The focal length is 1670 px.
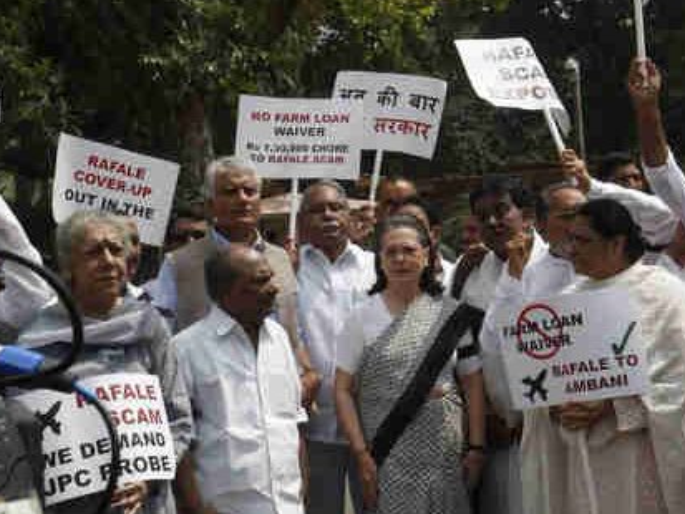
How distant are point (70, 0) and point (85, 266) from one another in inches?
638

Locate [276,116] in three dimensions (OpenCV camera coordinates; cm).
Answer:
(-35, -75, 889)

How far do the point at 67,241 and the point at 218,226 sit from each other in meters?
1.69

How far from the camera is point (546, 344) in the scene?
6.30 m

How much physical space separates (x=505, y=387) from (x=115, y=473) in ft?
15.6

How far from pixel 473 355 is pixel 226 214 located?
1.28 m

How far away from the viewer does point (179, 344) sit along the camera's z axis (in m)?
6.46

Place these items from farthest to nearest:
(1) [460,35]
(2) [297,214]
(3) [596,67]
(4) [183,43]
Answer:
1. (3) [596,67]
2. (1) [460,35]
3. (4) [183,43]
4. (2) [297,214]

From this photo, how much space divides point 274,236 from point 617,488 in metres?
10.4

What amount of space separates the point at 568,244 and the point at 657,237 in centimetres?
99

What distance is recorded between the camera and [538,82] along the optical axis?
927 centimetres

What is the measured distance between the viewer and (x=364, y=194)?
2245 centimetres

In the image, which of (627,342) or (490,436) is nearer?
(627,342)

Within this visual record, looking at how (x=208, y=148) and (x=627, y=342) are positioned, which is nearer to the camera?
(x=627, y=342)

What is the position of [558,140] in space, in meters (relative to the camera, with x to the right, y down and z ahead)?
(1.08, -0.59, 8.35)

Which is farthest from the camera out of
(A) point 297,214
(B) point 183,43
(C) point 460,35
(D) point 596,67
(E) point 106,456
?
(D) point 596,67

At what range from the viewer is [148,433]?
553 centimetres

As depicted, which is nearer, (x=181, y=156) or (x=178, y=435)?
(x=178, y=435)

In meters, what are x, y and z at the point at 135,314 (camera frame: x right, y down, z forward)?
(-0.72, 0.20, 5.81)

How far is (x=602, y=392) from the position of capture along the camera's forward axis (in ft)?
20.4

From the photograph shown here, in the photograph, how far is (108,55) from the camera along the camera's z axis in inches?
788

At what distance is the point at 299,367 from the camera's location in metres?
7.39

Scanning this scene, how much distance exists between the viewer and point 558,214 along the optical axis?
7563mm
